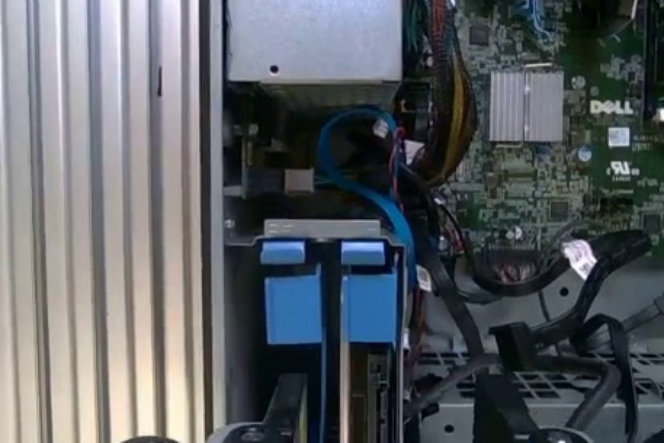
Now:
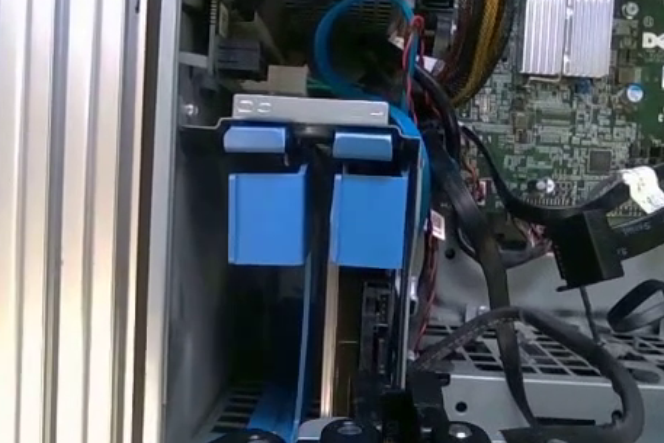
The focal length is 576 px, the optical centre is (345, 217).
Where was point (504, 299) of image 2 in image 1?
[479, 349]
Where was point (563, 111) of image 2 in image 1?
[526, 170]
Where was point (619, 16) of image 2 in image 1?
[570, 88]
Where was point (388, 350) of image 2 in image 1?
[389, 399]
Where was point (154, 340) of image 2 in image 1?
[218, 406]
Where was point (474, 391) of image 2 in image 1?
[459, 416]
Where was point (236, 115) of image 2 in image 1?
[266, 234]
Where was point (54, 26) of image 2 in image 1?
[89, 113]
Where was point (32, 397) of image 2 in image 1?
[89, 429]
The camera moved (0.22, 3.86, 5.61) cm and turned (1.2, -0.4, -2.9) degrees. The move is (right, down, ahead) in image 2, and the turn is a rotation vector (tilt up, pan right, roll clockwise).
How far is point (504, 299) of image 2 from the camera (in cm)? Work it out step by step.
In image 1: (479, 349)
Lens distortion: small
With the camera's turn undone = (479, 349) rotated by (-1.2, 0.4, 2.9) degrees = (477, 369)
Parallax in y = 369 - 299 = 70 px
Pixels from centre = 369 - 217 = 152 px
Depth = (focal length · move down - pixels from centre · move ahead) / parallax = (576 · 3.86 - 152 · 5.61) / 70 = (2223.36 - 852.72) / 70 = 1370.64 / 70 = 19.6 cm
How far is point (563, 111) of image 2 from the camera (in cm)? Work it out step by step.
In image 1: (526, 170)
Lens distortion: small
With the camera's turn undone = (526, 170) rotated by (-1.2, 0.4, 2.9) degrees = (532, 191)
Parallax in y = 191 - 111 = 80 px
Pixels from centre = 191 - 217 = -26 px
Depth = (focal length · move down - pixels from centre · move ahead) / parallax = (576 · 3.86 - (-26) · 5.61) / 80 = (2223.36 - (-145.86)) / 80 = 2369.22 / 80 = 29.6 cm
